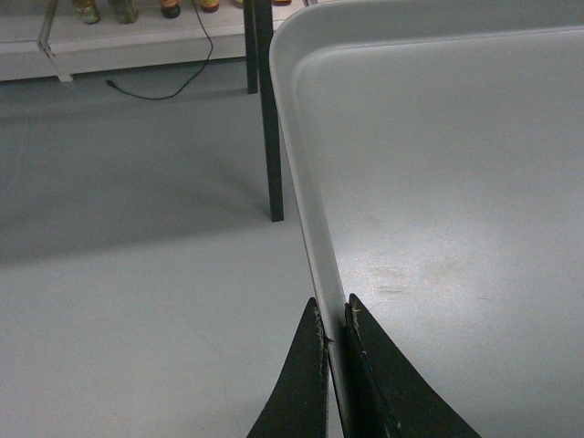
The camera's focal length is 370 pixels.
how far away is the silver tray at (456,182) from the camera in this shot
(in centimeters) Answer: 12 cm
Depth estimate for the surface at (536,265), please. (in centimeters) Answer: 11 cm
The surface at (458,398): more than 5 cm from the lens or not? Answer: Yes
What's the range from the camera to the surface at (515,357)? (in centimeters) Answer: 10 cm
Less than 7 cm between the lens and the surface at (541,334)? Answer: No
